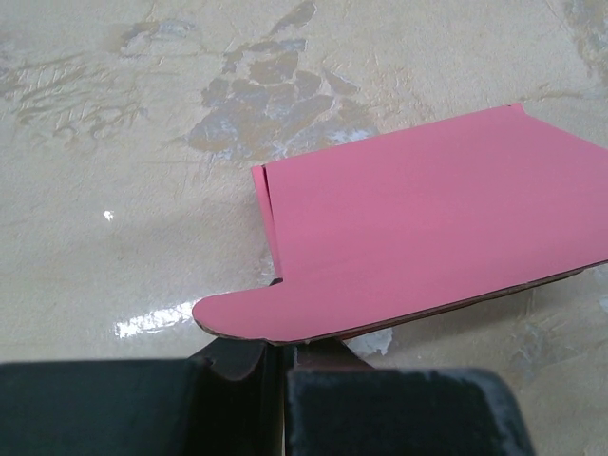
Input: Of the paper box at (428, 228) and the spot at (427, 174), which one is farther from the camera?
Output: the spot at (427, 174)
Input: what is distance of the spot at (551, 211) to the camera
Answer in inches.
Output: 4.1 inches
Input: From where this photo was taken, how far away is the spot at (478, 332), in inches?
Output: 6.7 inches
